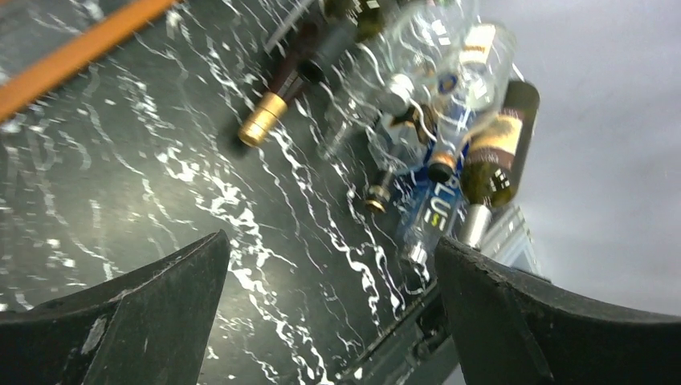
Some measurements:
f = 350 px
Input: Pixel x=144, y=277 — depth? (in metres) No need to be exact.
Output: 0.09
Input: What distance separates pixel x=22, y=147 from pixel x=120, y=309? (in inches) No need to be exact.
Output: 13
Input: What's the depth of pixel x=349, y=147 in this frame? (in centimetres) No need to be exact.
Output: 52
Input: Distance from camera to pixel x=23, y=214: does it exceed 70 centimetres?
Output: No.
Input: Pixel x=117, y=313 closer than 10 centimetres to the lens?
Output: Yes.
